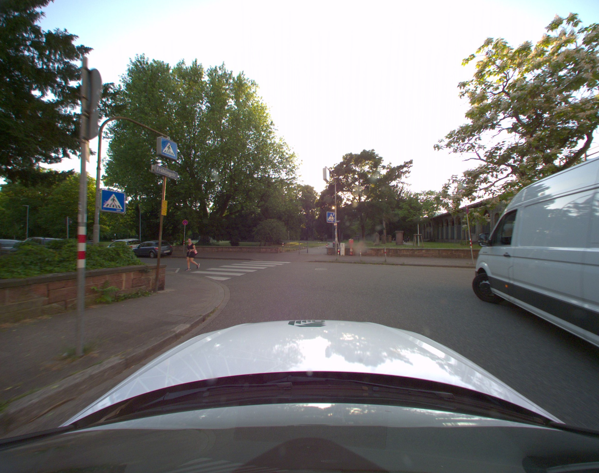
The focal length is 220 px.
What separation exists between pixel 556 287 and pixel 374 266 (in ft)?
26.9

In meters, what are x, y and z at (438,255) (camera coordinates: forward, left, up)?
(15.21, -9.12, -1.35)

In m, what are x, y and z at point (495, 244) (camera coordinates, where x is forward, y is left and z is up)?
(4.86, -4.16, -0.19)

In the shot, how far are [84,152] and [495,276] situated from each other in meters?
7.38

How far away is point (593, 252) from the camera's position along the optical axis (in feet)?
8.17

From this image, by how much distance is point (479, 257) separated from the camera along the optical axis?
225 inches

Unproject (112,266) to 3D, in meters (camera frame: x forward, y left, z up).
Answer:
(5.13, 4.37, -0.71)

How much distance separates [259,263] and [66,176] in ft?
43.1

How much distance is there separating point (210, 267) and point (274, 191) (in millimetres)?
11908

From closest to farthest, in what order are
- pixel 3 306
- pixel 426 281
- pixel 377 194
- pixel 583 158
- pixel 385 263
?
pixel 583 158 < pixel 3 306 < pixel 426 281 < pixel 385 263 < pixel 377 194

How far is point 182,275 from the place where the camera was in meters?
9.38

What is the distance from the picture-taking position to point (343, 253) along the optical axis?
1736 centimetres

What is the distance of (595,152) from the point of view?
8.77 feet

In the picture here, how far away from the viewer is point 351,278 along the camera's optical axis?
25.6ft

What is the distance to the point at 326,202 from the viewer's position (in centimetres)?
3326

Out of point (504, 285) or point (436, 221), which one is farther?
point (436, 221)

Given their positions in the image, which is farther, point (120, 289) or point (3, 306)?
point (120, 289)

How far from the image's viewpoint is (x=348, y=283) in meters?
7.03

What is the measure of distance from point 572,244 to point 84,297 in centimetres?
817

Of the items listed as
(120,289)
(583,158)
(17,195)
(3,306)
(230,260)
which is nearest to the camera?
(583,158)

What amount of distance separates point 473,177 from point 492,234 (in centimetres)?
997

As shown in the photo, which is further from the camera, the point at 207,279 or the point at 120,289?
the point at 207,279

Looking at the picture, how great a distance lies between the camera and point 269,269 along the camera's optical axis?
35.0ft
